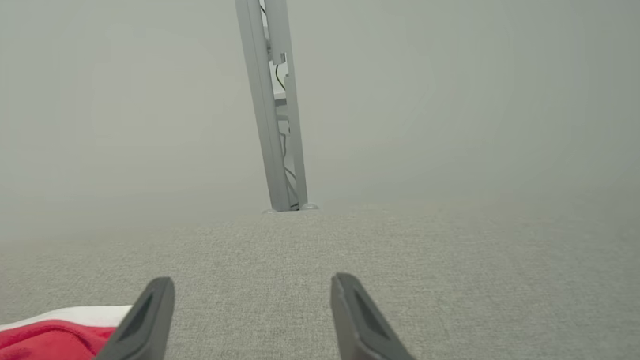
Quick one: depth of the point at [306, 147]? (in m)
~0.709 m

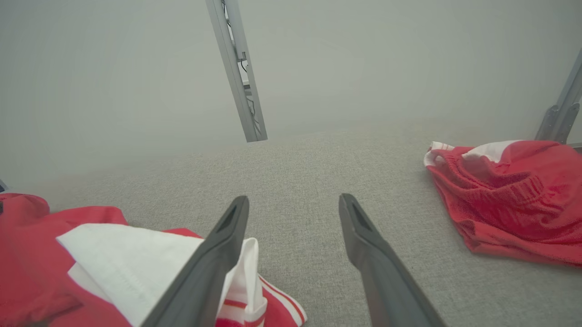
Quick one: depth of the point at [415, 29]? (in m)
~0.559 m

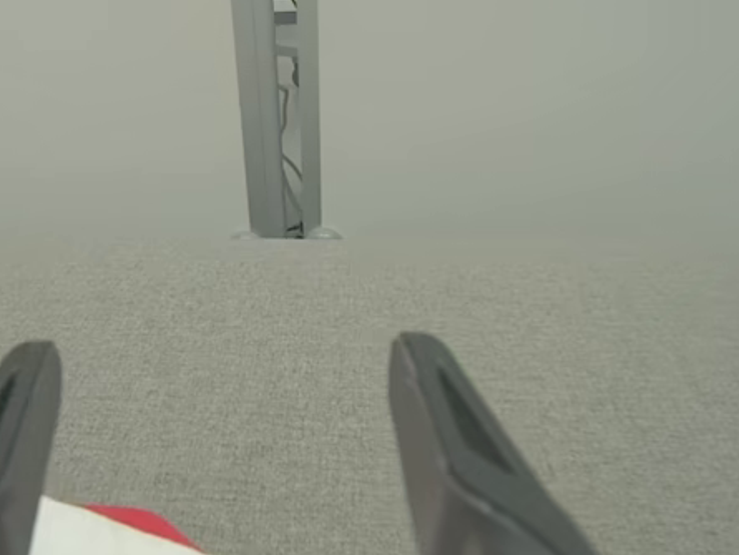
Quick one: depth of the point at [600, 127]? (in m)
~0.733 m

